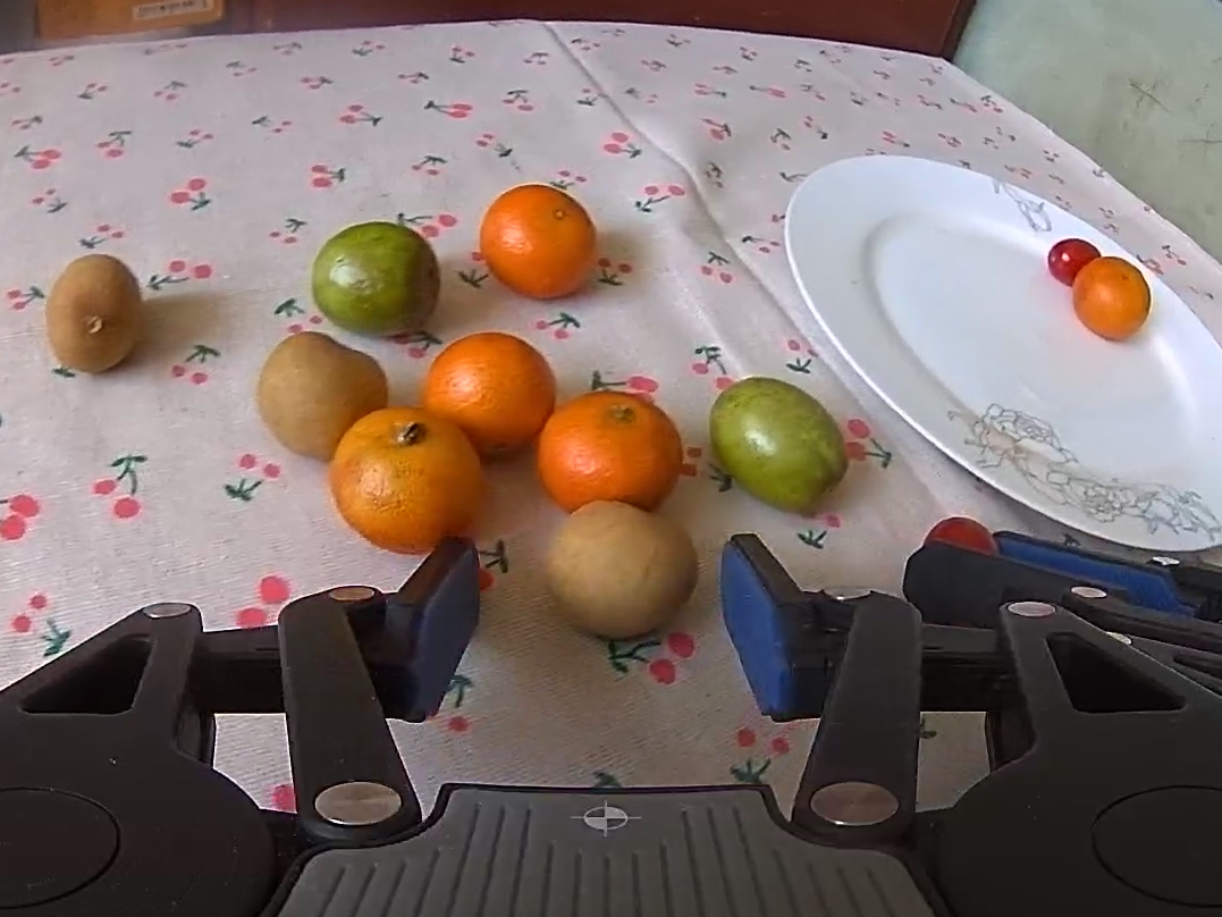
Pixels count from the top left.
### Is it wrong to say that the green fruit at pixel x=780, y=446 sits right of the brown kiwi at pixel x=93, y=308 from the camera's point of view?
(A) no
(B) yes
(A) no

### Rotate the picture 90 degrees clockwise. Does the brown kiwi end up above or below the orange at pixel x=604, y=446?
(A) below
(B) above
(B) above

